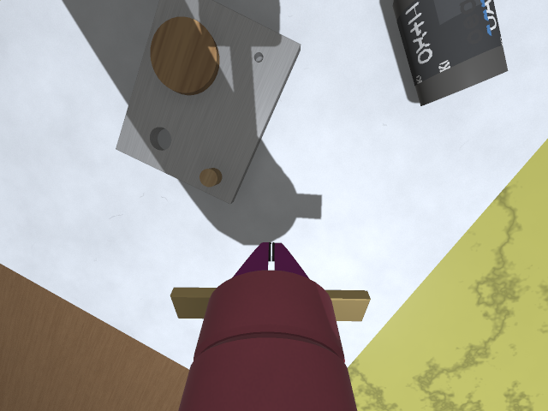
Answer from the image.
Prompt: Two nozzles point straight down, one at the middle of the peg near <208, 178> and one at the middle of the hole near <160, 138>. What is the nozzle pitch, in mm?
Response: approximately 53 mm

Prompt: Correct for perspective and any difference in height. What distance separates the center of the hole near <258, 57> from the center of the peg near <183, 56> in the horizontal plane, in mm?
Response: approximately 55 mm

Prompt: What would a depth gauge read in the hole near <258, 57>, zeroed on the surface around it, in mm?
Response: approximately 8 mm

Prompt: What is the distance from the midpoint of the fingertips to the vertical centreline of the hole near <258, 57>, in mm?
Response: approximately 134 mm

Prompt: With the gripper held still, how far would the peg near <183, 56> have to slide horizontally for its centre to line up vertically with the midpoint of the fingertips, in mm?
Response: approximately 150 mm

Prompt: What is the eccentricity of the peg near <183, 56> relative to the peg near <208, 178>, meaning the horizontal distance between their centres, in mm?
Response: approximately 90 mm

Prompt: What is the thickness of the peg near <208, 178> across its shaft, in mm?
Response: approximately 14 mm

